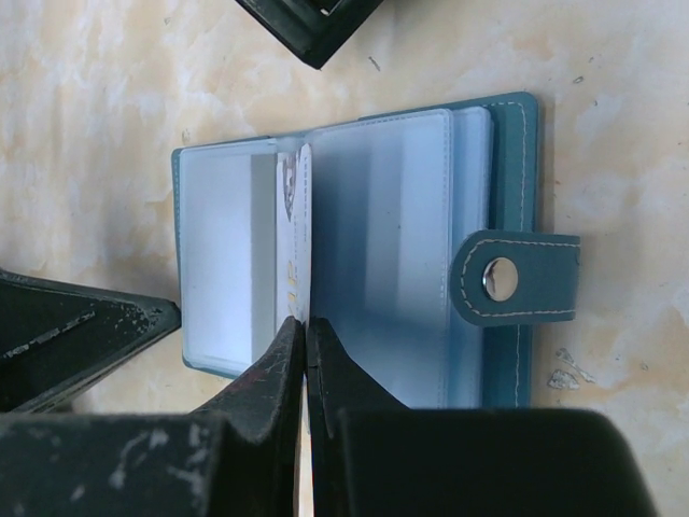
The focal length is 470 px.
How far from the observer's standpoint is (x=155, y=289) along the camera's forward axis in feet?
0.781

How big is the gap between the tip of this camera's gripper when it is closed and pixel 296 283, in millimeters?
16

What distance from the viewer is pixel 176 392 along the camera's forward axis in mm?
231

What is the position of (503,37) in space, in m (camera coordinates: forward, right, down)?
(0.141, 0.047, -0.066)

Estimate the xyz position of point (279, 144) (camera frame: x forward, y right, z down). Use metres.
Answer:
(0.173, -0.024, -0.042)

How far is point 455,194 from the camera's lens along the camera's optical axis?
137 millimetres

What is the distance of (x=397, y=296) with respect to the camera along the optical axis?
0.147 meters

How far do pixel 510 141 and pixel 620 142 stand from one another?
2.7 cm

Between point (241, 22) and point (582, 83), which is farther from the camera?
point (241, 22)

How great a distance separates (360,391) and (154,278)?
18.4 centimetres

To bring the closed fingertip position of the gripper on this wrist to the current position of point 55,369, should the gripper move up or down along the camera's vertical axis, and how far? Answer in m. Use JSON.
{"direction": "down", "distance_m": 0.025}

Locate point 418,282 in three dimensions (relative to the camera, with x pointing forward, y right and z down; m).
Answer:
(0.143, 0.022, 0.007)

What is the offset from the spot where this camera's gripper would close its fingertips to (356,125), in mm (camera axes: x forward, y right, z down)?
(6, 15, -65)

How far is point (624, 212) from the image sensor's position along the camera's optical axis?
0.125 m

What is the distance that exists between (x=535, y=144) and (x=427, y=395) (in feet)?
0.262

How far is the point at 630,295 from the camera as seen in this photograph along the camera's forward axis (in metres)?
0.125

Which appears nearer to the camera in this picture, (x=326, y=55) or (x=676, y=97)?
(x=676, y=97)

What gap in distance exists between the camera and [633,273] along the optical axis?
0.124 metres

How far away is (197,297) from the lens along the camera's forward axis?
0.201 metres

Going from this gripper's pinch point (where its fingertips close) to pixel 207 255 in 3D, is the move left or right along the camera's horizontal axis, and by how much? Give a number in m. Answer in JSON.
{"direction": "left", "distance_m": 0.048}

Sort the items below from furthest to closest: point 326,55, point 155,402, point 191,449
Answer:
point 155,402, point 326,55, point 191,449

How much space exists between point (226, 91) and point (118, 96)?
8.9 centimetres

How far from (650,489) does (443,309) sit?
0.228 ft

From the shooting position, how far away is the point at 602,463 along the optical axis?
0.106ft

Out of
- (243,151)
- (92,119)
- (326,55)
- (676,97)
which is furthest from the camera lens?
(92,119)
